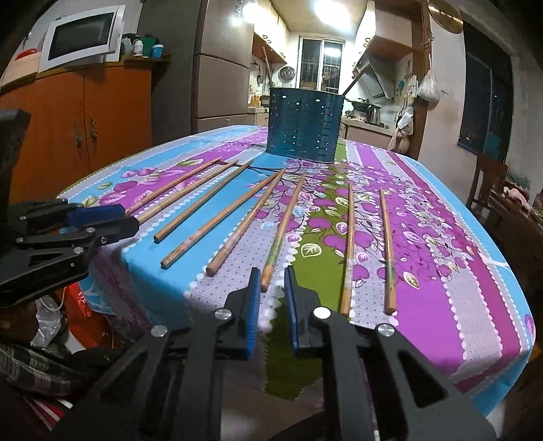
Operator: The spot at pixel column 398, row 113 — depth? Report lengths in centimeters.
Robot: 161.1 centimeters
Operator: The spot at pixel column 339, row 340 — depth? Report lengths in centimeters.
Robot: 6.3 centimeters
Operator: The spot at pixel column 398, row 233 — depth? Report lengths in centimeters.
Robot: 20.0 centimeters
